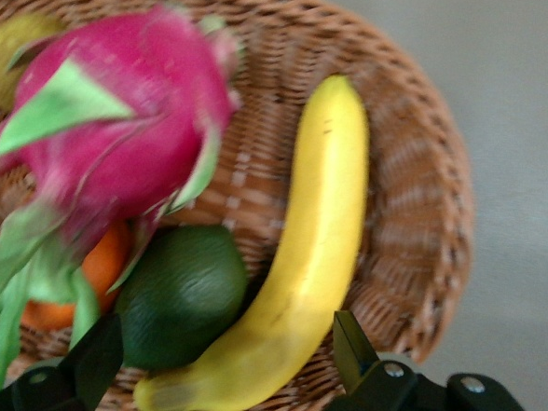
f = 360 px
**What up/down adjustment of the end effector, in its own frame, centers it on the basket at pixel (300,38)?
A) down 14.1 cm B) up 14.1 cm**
B

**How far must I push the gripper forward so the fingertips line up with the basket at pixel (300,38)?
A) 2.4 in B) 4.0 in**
A

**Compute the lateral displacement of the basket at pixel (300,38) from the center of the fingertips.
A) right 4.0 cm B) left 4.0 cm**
A

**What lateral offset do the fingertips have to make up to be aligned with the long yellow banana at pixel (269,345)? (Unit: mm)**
Right 20 mm.

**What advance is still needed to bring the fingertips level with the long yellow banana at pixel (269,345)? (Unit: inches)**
0.4 in.

